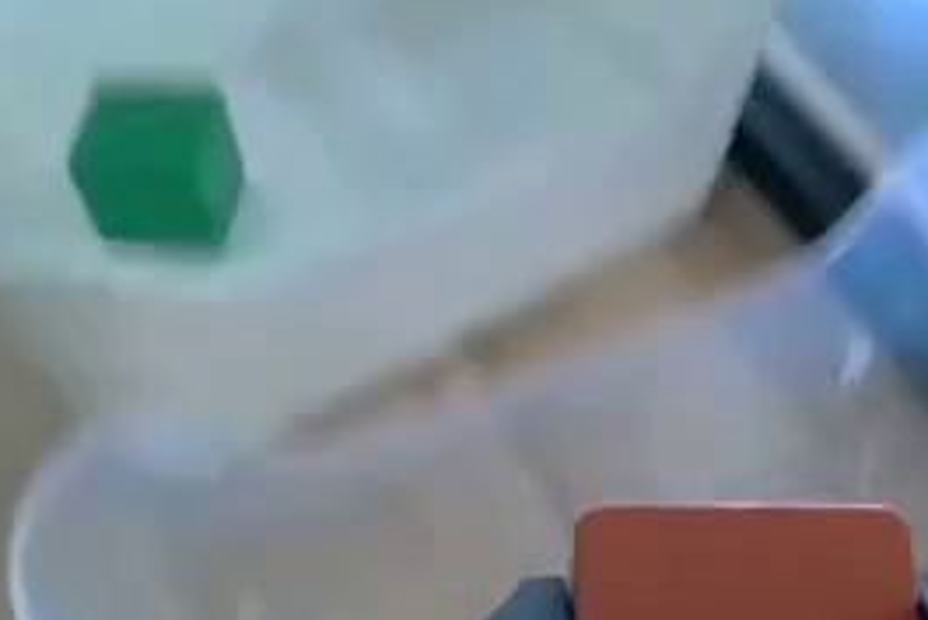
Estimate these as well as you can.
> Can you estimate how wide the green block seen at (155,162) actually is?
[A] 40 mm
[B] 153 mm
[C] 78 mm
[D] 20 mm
[A]
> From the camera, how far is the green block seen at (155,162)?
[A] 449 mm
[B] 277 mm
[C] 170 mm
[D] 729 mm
[B]
